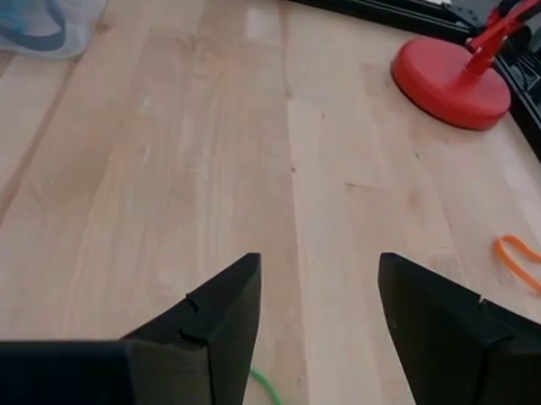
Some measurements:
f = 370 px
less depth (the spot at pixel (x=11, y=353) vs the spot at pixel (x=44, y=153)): The spot at pixel (x=11, y=353).
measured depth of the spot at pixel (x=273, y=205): 278 mm.
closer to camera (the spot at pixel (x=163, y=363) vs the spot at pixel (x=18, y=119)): The spot at pixel (x=163, y=363).
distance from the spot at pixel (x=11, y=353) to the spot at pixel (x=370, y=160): 326 mm.
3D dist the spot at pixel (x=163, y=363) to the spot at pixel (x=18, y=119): 296 mm.
